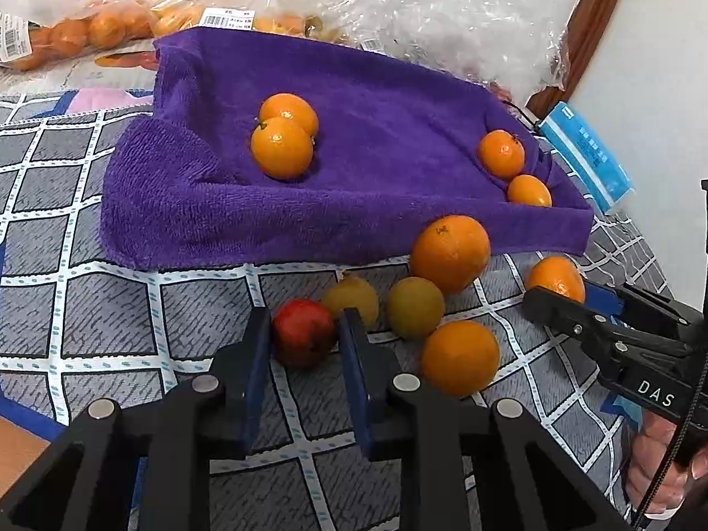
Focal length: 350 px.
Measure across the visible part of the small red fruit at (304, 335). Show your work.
True size: about 2.6 cm
Edges: (302, 298), (307, 368)
Apparent size = sqrt((307 - 302)^2 + (368 - 298)^2) = 70 px
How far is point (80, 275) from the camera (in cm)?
11.6
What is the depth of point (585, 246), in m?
0.234
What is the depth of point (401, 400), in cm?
7.0
